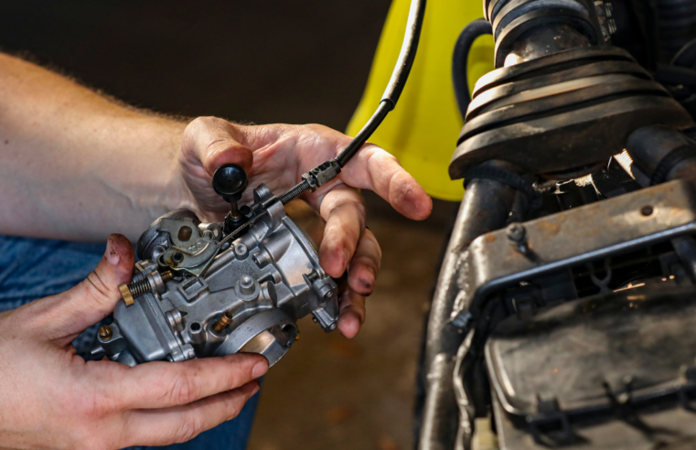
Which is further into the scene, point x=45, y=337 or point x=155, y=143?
Point x=155, y=143
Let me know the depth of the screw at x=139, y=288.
Around 41.8 cm
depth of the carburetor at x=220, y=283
Around 43.0 cm
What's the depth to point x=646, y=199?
Around 33.3 cm
